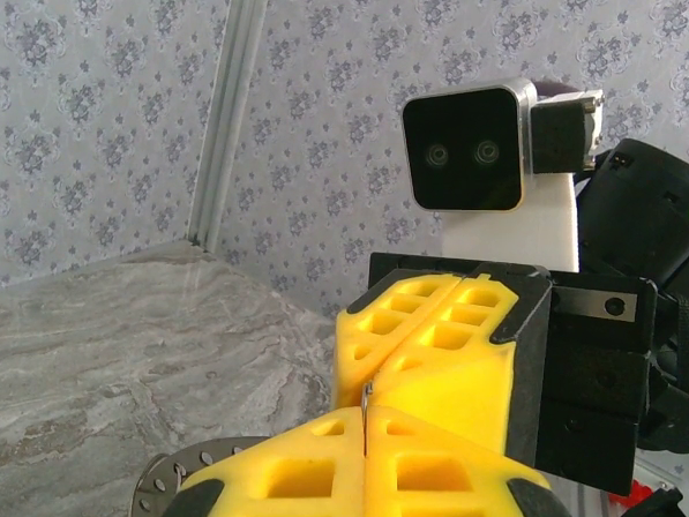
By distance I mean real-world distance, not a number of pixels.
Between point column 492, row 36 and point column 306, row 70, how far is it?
294 millimeters
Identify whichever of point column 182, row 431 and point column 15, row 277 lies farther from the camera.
point column 15, row 277
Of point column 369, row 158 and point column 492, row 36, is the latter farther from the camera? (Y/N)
N
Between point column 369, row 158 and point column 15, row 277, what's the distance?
530 millimeters
